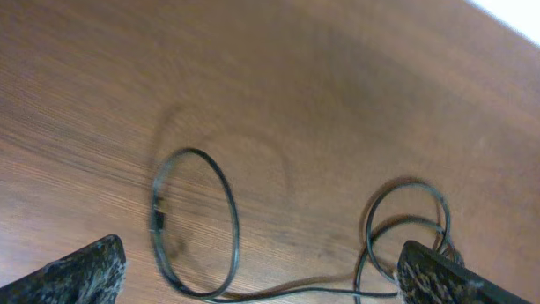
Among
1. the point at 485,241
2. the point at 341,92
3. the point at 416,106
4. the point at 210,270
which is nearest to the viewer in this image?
the point at 210,270

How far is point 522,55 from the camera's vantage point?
0.44m

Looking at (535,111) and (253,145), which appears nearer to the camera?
(253,145)

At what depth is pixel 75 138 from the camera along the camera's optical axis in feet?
0.89

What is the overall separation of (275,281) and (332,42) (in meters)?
0.29

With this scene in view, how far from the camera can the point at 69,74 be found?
0.27 metres

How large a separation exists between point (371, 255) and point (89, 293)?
344mm

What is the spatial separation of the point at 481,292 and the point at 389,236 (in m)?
0.33

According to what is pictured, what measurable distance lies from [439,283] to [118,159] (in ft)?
0.94

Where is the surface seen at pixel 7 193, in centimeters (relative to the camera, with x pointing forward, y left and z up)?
(25.6, 23.9, -3.8)

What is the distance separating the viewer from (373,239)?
0.36 m

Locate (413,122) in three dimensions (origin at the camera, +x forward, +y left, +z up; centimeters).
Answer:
(38.0, -19.1, 3.9)

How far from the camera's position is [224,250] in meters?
0.31

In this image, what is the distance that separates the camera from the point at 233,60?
31.6 cm

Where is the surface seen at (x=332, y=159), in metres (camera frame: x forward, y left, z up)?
(0.346, -0.075, -0.010)

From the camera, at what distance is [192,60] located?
30.4 centimetres

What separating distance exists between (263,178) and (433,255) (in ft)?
0.81

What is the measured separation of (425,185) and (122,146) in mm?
372

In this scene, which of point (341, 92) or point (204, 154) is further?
point (341, 92)

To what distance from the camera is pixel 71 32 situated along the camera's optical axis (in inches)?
10.75

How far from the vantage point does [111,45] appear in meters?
0.28

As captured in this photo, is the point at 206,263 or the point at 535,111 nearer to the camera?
the point at 206,263

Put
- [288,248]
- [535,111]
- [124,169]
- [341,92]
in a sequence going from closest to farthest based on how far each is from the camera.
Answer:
[124,169] < [288,248] < [341,92] < [535,111]
